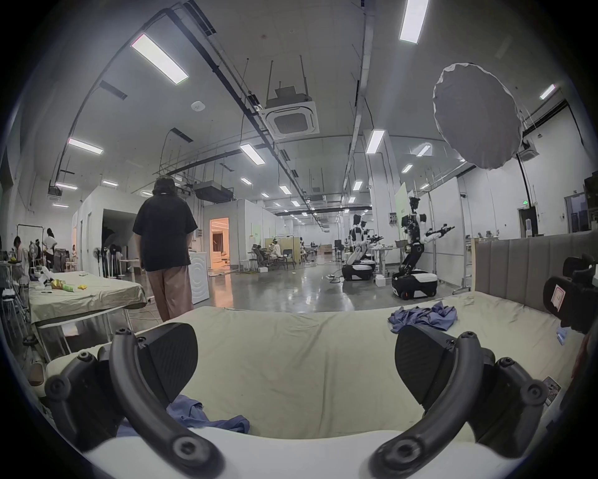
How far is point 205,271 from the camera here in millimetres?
2691

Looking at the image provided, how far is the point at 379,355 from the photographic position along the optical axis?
1.542ft

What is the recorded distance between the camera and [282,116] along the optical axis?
2.742m

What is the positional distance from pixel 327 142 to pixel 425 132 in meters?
4.173

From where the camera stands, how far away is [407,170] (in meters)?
6.533

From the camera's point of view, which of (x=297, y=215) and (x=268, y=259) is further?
(x=297, y=215)

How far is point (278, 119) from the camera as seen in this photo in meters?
2.848

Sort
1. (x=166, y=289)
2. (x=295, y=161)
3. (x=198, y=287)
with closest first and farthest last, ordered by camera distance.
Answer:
(x=166, y=289) < (x=198, y=287) < (x=295, y=161)

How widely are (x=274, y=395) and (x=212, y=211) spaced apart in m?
8.070

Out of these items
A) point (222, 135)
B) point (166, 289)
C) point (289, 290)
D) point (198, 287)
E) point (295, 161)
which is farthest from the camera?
point (295, 161)

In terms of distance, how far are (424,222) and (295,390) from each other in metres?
2.574

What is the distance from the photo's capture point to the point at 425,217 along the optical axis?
2069 mm

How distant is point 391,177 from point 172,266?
22.276 ft

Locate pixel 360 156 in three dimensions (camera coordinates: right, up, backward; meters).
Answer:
(2.575, 3.507, -6.544)

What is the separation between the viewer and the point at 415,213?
2288 millimetres

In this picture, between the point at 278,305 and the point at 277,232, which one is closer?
the point at 278,305

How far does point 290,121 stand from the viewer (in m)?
2.906

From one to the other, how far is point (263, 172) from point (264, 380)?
8.032 metres

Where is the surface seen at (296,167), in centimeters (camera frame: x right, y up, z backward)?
(-13.3, 334.8, -774.0)

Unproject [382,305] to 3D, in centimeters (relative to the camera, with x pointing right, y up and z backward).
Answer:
(115.9, -90.1, -217.0)

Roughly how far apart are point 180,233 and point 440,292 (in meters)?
3.471

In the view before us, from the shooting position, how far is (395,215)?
564.6 centimetres

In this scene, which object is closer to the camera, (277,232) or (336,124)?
(336,124)
